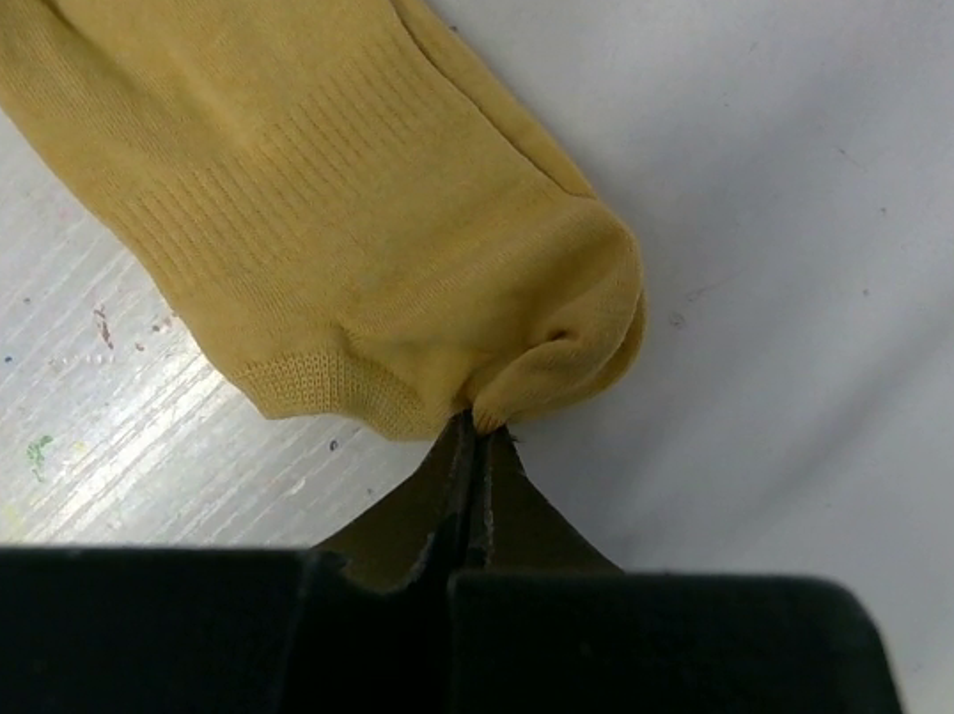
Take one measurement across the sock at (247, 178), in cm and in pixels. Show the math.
Real span ~ 7.8 cm
Endpoints: (144, 264), (438, 21)
Apparent span = sqrt((438 - 144)**2 + (264 - 21)**2) = 381 px
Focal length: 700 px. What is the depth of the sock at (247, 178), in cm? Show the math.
Depth = focal length * real span / apparent span = 700 * 7.8 / 381 = 14.3 cm
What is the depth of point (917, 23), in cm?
15.3
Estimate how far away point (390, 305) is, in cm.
14.2
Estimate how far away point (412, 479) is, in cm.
10.7
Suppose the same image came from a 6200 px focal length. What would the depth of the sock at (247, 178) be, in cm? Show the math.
Depth = focal length * real span / apparent span = 6200 * 7.8 / 381 = 126.9 cm
